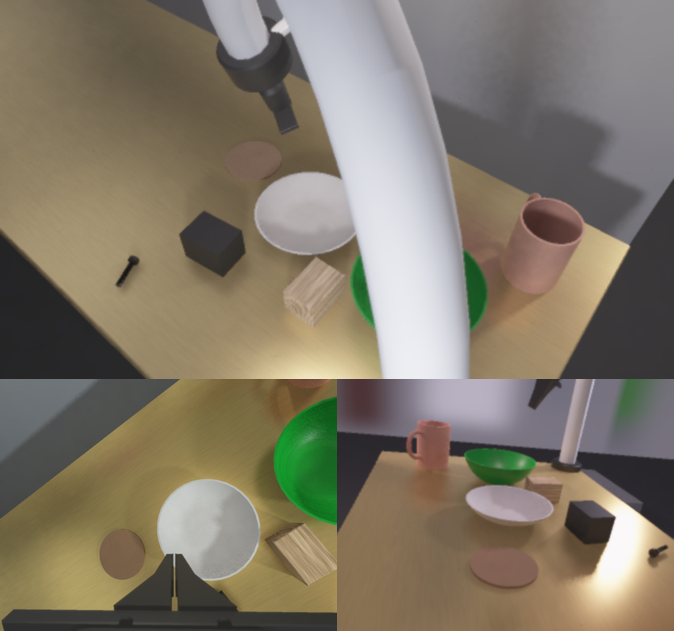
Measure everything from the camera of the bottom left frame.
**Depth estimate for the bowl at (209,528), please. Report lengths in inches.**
About 11.9 inches.

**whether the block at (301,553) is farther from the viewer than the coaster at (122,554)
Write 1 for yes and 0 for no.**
0

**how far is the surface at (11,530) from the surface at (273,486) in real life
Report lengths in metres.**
roughly 0.551 metres

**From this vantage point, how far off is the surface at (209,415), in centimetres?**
Roughly 32.4 centimetres from the viewpoint.

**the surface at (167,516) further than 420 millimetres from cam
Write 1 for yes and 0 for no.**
0

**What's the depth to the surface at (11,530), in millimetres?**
Around 408 millimetres.

